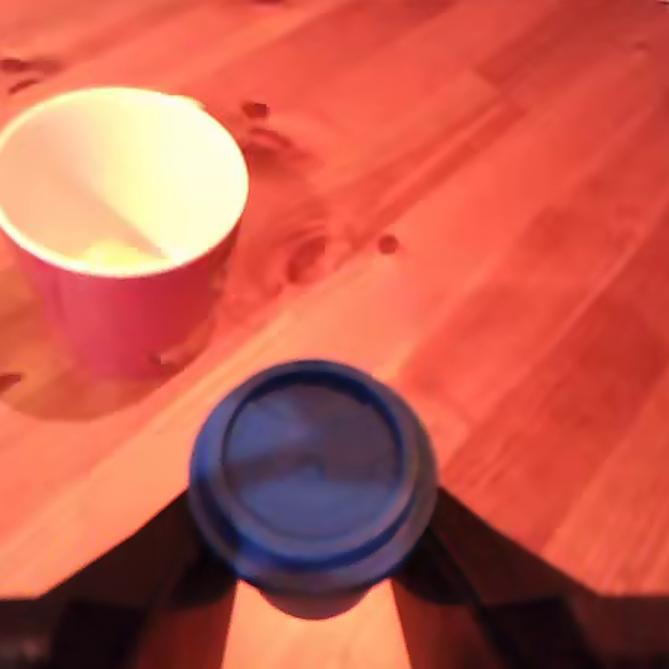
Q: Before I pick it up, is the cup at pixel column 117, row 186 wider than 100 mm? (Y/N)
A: N.
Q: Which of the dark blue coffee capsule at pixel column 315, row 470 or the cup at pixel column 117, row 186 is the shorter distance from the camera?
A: Of the two, the dark blue coffee capsule at pixel column 315, row 470 and the cup at pixel column 117, row 186, the one nearest the camera is the dark blue coffee capsule.
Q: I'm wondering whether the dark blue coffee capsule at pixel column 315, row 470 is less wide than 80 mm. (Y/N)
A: Y.
